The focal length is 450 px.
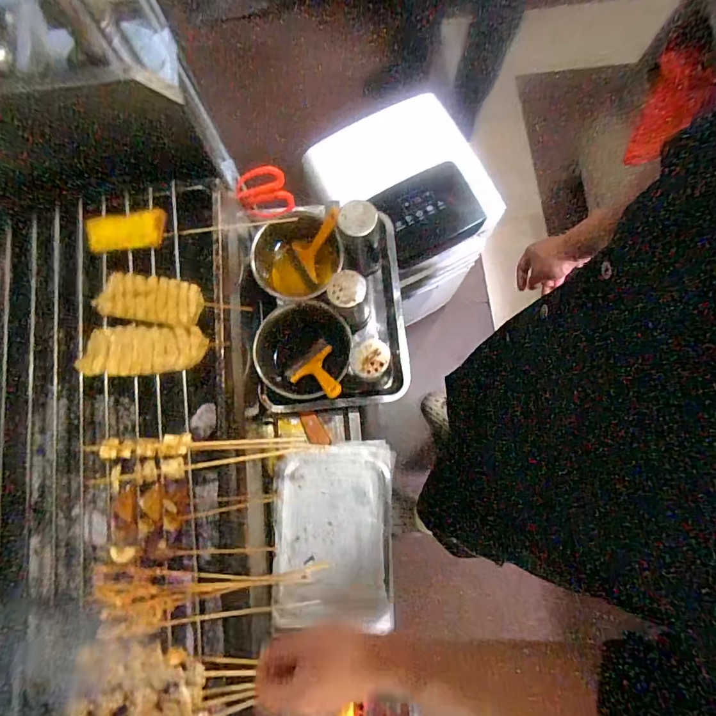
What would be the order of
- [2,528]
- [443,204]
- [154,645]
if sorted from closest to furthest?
[154,645] → [2,528] → [443,204]

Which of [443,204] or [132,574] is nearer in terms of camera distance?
[132,574]

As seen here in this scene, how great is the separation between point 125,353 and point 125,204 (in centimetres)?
24.8

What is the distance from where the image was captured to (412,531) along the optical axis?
145.7cm

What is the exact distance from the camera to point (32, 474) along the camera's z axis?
0.68 m

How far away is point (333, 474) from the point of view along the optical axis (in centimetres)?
76.5

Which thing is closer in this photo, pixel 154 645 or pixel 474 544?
pixel 154 645

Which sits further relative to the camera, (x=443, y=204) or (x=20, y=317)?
(x=443, y=204)

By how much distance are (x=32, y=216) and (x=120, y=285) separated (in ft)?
0.55

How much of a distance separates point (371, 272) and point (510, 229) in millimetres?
1158

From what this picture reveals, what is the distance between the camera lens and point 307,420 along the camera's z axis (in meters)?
0.81

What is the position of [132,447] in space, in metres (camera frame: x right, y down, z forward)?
(-0.294, 0.117, 0.587)

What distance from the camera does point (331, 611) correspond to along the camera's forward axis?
723 mm

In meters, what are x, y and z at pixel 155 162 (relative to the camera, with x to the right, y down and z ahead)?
(-0.300, -0.289, 0.665)

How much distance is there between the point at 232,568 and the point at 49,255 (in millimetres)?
540

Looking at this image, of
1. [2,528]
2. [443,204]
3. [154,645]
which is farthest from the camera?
[443,204]

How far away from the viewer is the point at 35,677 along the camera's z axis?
1.793 ft

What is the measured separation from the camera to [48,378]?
70.6 centimetres

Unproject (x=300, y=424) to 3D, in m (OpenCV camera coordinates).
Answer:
(-0.105, 0.120, 0.812)

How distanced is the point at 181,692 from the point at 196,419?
337mm

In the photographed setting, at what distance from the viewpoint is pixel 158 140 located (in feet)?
2.11

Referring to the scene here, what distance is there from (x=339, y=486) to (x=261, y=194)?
0.55m

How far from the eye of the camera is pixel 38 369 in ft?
2.29
